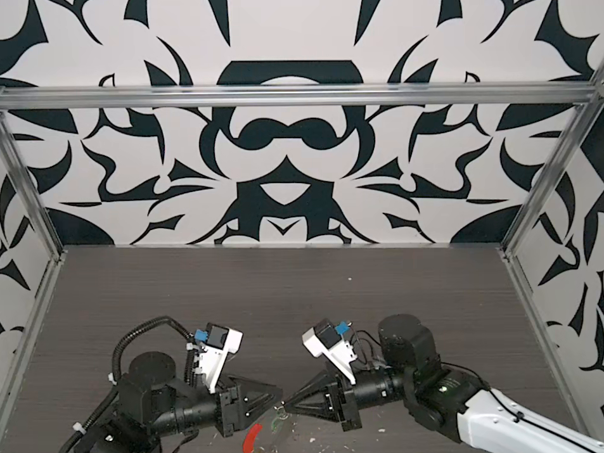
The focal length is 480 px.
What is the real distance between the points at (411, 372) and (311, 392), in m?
0.142
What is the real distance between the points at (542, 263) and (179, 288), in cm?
86.4
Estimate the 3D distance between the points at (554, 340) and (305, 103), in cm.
77.8
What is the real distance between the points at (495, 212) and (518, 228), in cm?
7.1
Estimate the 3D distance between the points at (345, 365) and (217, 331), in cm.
18.8
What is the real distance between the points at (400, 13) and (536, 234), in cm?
64.8
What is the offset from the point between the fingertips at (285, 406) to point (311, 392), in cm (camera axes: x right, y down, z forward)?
3.6, -2.5, -2.1
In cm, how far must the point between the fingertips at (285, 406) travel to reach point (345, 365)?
10.7
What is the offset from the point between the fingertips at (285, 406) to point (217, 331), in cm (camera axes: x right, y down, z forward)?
-9.5, -11.4, -4.9
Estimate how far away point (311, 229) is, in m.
1.243
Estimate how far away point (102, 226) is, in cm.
122.3
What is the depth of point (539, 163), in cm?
109.6
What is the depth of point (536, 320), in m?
1.146
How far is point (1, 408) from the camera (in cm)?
100.2
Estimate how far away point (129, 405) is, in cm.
57.1
